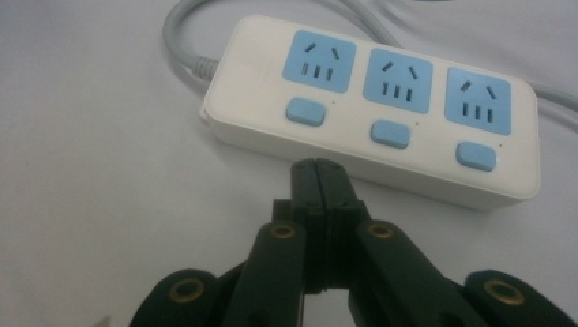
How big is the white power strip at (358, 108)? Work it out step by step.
Real size ≈ 16.5 cm
Endpoints: (215, 73), (538, 153)
Apparent size = √((538 - 215)² + (153 - 73)²) = 333 px
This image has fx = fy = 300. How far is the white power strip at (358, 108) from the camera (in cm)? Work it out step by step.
Depth = focal length × real size / apparent size = 300 × 16.5 / 333 = 14.9 cm
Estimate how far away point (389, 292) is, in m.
0.054
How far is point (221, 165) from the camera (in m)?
0.165
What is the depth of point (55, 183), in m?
0.157
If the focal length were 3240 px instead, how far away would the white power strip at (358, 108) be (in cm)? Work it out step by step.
Depth = focal length × real size / apparent size = 3240 × 16.5 / 333 = 160.5 cm
